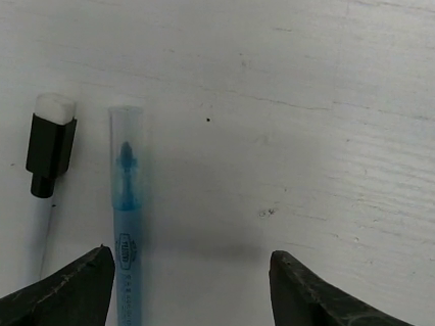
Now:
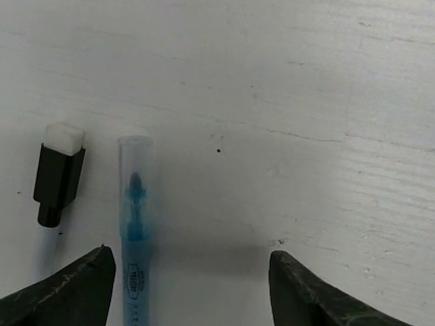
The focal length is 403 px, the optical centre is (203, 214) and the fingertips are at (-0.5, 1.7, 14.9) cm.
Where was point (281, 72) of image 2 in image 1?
[269, 39]
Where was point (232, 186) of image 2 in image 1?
[222, 155]
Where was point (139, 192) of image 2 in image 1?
[130, 161]
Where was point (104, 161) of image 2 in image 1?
[95, 131]
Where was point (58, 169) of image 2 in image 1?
[50, 138]
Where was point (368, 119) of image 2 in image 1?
[355, 86]
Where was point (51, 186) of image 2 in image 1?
[43, 156]
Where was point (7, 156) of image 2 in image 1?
[0, 128]
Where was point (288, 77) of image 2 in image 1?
[276, 44]
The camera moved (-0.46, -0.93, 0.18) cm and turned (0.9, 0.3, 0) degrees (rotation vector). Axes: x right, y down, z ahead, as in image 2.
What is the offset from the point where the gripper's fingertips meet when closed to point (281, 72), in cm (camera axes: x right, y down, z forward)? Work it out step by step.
In image 1: (269, 39)
Lens distortion: small
Corrected for the turn = (269, 39) rotated by (-0.9, -0.3, 0) degrees = (266, 47)
Disparity in y = 47 − 72 = -25 px
Pixels from centre = 47 − 214 = -167 px
Depth = (focal length × move down − pixels from centre × move ahead) ÷ disparity = (403 × (-0.93) − (-167) × 0.18) ÷ (-25) = (-374.79 − (-30.06)) ÷ (-25) = -344.73 ÷ (-25) = 13.8 cm
Right of the camera = (x − centre x) × depth ÷ focal length = (281 − 203) × 13.8 ÷ 403 = 2.7 cm
Down from the camera = (y − centre y) × depth ÷ focal length = (72 − 214) × 13.8 ÷ 403 = -4.9 cm
From the fingertips = (right, down, depth) − fingertips = (2.7, -4.9, 13.8) − (-0.5, 1.7, 14.9) = (3.2, -6.6, -1.1) cm
Would the fingertips close on that exact spot? no
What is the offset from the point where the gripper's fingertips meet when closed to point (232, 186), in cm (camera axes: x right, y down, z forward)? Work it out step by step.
In image 1: (222, 155)
Lens distortion: small
Corrected for the turn = (222, 155) rotated by (-0.9, -0.3, 0) degrees = (220, 161)
Disparity in y = 161 − 186 = -25 px
Pixels from centre = 161 − 214 = -53 px
Depth = (focal length × move down − pixels from centre × move ahead) ÷ disparity = (403 × (-0.93) − (-53) × 0.18) ÷ (-25) = (-374.79 − (-9.54)) ÷ (-25) = -365.25 ÷ (-25) = 14.6 cm
Right of the camera = (x − centre x) × depth ÷ focal length = (232 − 203) × 14.6 ÷ 403 = 1.1 cm
Down from the camera = (y − centre y) × depth ÷ focal length = (186 − 214) × 14.6 ÷ 403 = -1.0 cm
From the fingertips = (right, down, depth) − fingertips = (1.1, -1.0, 14.6) − (-0.5, 1.7, 14.9) = (1.6, -2.7, -0.3) cm
Would the fingertips close on that exact spot? no
